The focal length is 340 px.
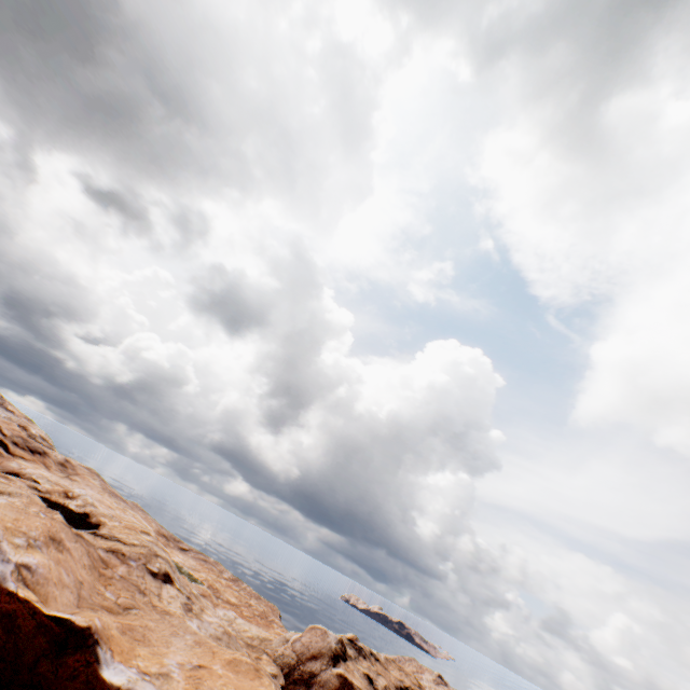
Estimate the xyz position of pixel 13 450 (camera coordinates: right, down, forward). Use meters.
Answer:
(-38.14, 12.09, 39.69)

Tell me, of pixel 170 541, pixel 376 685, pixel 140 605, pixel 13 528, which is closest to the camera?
pixel 13 528

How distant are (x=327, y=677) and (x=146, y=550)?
835 inches

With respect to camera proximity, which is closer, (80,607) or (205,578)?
(80,607)

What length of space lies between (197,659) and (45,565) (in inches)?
447

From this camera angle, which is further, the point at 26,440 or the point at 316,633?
the point at 26,440

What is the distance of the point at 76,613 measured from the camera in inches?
760

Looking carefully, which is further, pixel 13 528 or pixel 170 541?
pixel 170 541

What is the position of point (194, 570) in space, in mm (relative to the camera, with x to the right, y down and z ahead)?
(-20830, 31282, 47781)

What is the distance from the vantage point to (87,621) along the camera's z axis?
18312mm

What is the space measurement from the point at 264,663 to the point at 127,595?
1771cm

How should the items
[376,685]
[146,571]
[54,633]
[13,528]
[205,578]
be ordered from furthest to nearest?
[205,578] → [376,685] → [146,571] → [13,528] → [54,633]

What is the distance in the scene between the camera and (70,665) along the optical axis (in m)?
17.4

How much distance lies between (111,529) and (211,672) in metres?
18.0

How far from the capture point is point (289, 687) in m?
33.6

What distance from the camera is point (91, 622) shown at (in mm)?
18344

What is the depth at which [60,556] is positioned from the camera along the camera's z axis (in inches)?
899

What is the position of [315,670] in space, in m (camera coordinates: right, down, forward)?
(-2.95, 32.30, 34.28)

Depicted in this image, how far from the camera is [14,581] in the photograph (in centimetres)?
1830

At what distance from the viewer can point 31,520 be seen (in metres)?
22.8

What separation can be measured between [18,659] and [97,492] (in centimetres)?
3277

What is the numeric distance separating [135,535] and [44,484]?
1308 cm

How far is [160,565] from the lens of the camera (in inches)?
1249
